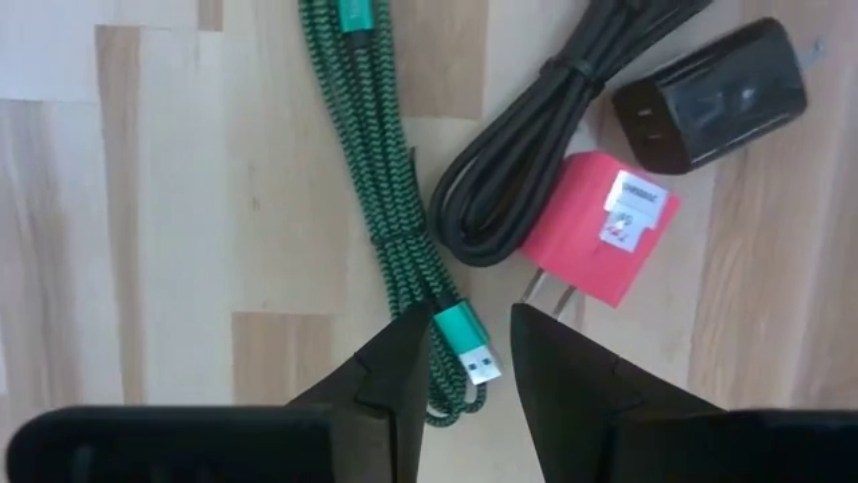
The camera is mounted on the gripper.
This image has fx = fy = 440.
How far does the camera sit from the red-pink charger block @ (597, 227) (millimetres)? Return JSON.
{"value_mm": 128}
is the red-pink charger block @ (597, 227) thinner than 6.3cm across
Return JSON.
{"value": true}
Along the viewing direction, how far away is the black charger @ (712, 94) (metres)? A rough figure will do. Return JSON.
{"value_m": 0.12}
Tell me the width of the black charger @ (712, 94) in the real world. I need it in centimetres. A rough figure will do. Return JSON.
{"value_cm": 3}
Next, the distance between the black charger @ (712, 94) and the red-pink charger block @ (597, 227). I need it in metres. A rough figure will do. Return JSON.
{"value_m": 0.05}
